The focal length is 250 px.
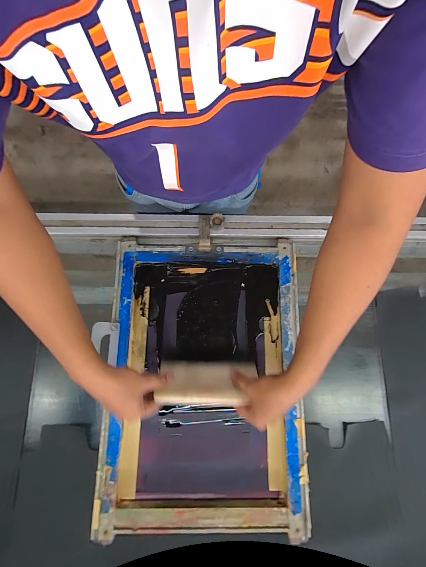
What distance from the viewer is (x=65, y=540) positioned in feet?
1.493

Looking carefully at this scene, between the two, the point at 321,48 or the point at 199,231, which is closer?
the point at 321,48

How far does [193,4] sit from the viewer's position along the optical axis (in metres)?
0.164

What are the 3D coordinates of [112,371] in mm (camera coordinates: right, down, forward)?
(-137, 120, 345)

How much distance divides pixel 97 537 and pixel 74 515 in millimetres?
74

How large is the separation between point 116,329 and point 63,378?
180 millimetres

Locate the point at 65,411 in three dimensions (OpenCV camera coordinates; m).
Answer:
(-0.321, 0.279, 0.549)

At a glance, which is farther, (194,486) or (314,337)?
(194,486)

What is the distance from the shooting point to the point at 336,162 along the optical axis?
56.32 inches

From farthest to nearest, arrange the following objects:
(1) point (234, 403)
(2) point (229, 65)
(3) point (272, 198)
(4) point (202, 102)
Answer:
(3) point (272, 198) → (1) point (234, 403) → (4) point (202, 102) → (2) point (229, 65)

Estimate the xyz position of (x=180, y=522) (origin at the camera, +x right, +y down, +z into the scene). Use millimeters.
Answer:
(-58, 432, 456)

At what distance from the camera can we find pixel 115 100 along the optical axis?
235 mm

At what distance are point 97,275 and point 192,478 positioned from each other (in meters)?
0.466

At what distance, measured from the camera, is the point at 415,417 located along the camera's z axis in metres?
0.562

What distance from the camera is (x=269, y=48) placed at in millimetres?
185

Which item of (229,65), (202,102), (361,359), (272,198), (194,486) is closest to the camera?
(229,65)

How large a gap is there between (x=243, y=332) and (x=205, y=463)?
10.50 inches

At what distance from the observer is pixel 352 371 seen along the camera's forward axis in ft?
1.771

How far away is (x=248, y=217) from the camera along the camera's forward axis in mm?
610

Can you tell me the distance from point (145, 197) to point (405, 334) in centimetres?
65.7

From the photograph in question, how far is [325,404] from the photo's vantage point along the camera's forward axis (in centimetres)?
52.9

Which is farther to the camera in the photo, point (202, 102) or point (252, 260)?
point (252, 260)

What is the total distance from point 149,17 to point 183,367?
0.445 metres
